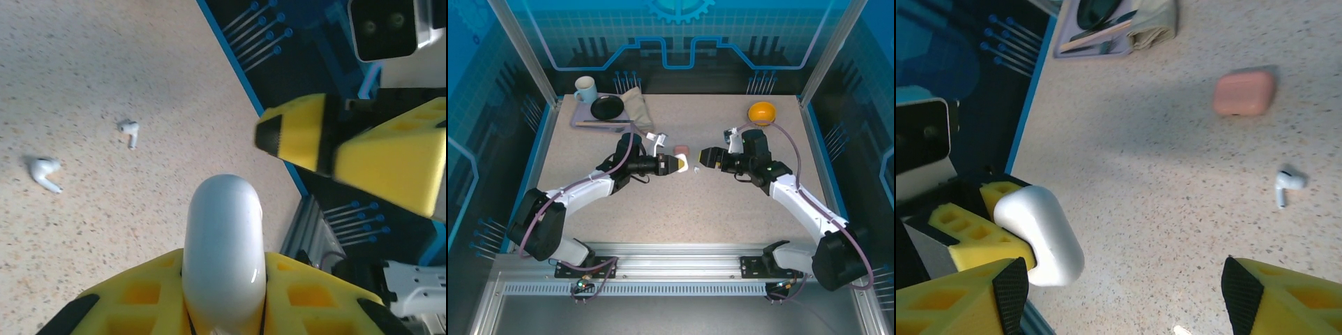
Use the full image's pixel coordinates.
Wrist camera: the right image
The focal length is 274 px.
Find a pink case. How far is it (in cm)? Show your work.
Pixel: (1244, 92)
Endpoints: (1214, 93), (1273, 93)
Size in the image = 1273 - 1214 = 59 px
True size ~ 5.6 cm
Depth = focal length * true size / size in the image = 274 * 5.6 / 59 = 26.0 cm
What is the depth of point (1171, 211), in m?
0.32
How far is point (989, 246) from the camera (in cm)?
13.6
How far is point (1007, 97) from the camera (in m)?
0.74
